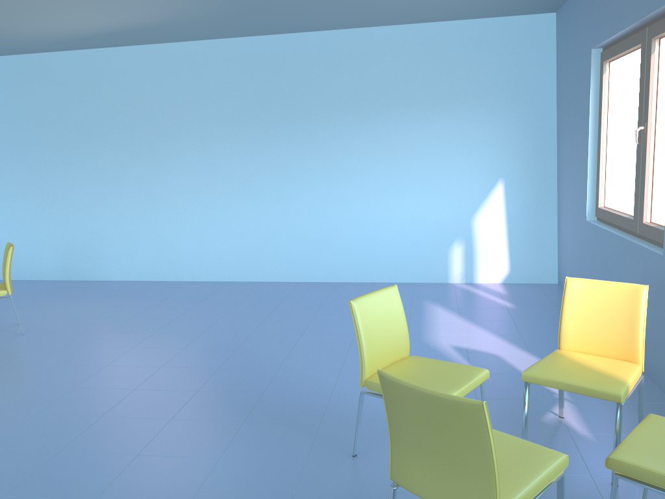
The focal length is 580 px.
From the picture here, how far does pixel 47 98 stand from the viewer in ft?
20.5

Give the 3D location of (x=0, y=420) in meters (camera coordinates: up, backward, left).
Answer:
(-0.90, -3.03, 1.75)

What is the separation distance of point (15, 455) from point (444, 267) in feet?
13.1

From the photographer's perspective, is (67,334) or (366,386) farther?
(67,334)

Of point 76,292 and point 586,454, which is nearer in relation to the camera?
point 586,454

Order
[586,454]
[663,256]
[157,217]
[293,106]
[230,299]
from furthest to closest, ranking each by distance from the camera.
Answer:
[157,217] → [293,106] → [230,299] → [663,256] → [586,454]

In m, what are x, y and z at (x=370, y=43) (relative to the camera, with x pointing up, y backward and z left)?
(2.01, -5.63, -0.37)

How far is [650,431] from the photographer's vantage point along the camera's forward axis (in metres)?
1.87

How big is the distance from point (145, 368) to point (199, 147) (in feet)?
9.58

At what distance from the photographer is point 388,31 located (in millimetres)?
5604

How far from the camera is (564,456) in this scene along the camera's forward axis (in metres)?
1.74

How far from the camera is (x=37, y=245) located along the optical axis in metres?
6.58

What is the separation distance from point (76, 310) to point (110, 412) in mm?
2460

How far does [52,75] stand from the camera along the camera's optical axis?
6.20 m

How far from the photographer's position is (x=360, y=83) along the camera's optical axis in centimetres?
567

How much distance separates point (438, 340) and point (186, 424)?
6.06ft

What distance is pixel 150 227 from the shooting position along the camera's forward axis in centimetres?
624

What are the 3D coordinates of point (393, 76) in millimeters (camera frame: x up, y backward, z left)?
(1680, -5611, -592)

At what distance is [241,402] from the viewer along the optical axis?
3.12 meters

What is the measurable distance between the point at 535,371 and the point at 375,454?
2.54ft

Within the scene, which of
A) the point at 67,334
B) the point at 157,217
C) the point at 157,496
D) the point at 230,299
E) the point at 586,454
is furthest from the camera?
the point at 157,217

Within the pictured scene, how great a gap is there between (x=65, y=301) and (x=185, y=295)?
3.77 ft
